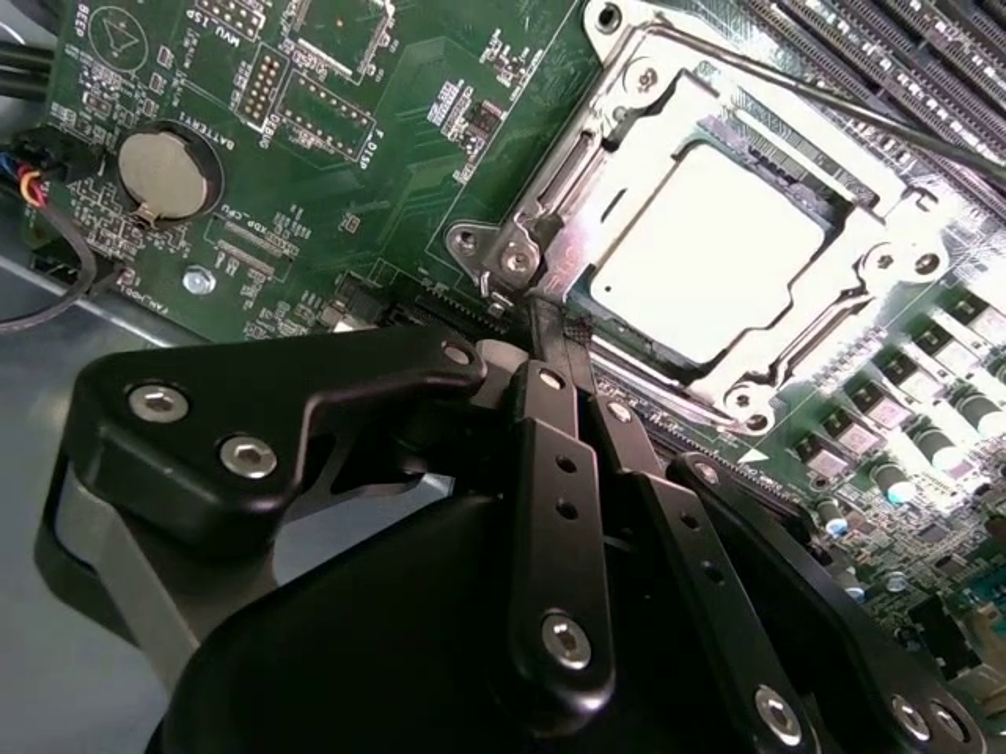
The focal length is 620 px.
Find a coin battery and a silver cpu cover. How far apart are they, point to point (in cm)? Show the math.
Coin battery: pixel (161, 173), depth ≈ 13.9 cm
Silver cpu cover: pixel (873, 212), depth ≈ 13.6 cm
Gap across the image ≈ 15.9 cm
Depth gap = 13.9 - 13.6 = 0.3 cm
Total distance = √(gap across the image² + depth gap²) = √(15.9² + 0.3²) = 15.9 cm
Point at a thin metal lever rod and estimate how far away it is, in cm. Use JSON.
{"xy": [851, 113], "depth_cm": 12.9}
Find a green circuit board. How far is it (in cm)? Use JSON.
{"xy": [393, 126], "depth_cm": 13.7}
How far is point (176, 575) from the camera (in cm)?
6.6
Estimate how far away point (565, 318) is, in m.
0.149
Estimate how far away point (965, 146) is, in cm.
13.1
